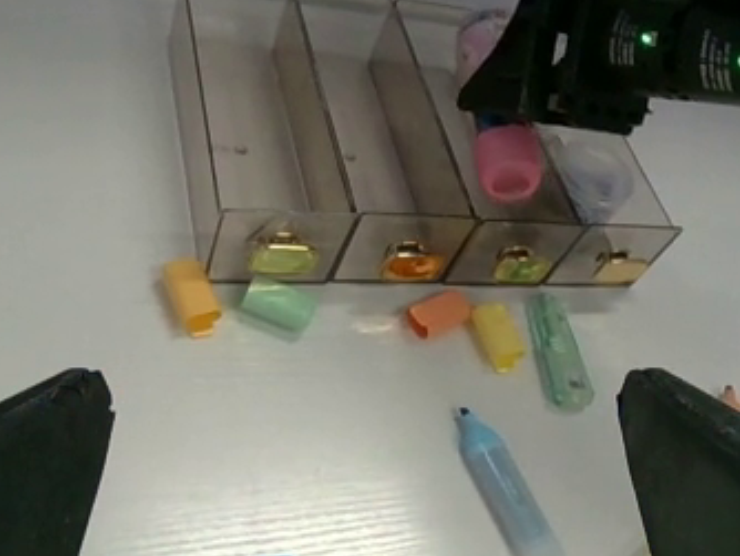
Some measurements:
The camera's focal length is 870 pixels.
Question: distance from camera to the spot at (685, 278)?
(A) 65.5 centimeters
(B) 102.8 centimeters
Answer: (A)

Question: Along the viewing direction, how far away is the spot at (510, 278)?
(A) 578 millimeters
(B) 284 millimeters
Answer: (A)

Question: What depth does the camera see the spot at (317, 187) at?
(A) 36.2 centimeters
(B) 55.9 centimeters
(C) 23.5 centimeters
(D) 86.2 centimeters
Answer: (B)

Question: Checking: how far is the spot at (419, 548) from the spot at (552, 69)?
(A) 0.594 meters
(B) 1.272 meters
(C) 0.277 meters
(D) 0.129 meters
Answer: (C)

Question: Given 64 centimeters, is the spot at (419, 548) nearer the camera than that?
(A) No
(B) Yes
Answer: (B)

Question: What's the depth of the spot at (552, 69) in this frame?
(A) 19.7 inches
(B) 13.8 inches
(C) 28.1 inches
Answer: (A)

